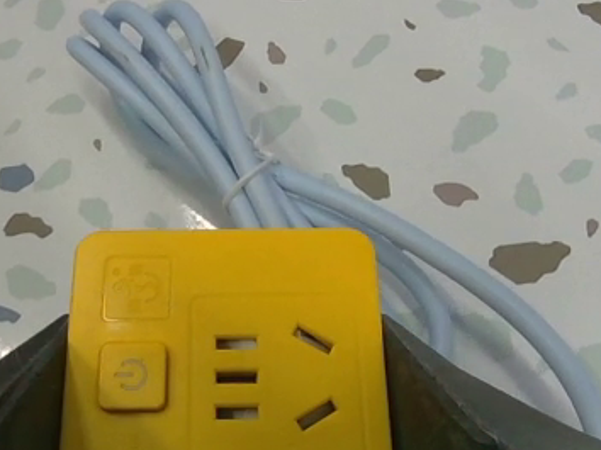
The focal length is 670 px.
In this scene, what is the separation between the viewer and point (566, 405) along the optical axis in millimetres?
190

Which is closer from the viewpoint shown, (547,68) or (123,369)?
(123,369)

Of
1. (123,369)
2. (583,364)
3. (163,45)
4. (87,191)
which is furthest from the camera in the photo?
(87,191)

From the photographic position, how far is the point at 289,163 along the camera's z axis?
0.221 m

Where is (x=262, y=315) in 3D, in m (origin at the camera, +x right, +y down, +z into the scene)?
(-0.007, 0.016, 0.121)

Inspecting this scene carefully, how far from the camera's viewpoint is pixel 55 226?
221 millimetres

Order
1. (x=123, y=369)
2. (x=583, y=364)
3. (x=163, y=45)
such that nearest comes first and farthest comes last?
(x=123, y=369)
(x=583, y=364)
(x=163, y=45)

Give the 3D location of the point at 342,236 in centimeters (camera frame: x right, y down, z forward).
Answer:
(0.8, 0.2, 13.2)

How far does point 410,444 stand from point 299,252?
0.041 m

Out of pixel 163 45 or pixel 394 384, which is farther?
pixel 163 45

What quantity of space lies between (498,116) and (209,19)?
0.106 metres

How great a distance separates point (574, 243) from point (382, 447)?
11.7cm

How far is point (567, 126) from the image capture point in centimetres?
21.8

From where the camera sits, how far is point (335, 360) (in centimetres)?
11.9

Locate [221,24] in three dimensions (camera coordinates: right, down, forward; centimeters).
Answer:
(-2.9, -7.2, 24.2)

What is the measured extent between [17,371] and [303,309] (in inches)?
1.99

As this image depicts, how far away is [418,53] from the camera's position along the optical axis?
231mm

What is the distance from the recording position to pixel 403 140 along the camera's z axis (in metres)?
0.221

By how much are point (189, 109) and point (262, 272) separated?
85 millimetres

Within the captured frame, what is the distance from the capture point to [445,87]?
0.226m

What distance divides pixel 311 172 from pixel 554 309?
8.3cm

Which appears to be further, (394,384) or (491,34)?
(491,34)

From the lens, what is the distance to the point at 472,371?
0.195m
